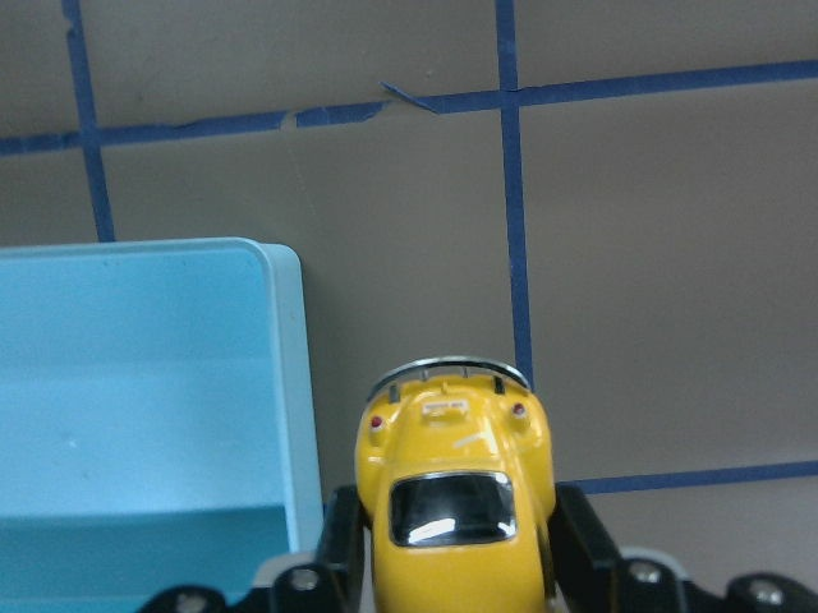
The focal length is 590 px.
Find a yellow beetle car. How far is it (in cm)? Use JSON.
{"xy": [453, 450], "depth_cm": 14.1}
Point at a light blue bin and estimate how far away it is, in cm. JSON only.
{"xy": [160, 459], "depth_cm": 36.6}
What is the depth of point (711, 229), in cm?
33.7
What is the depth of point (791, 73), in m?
0.32
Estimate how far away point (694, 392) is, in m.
0.35
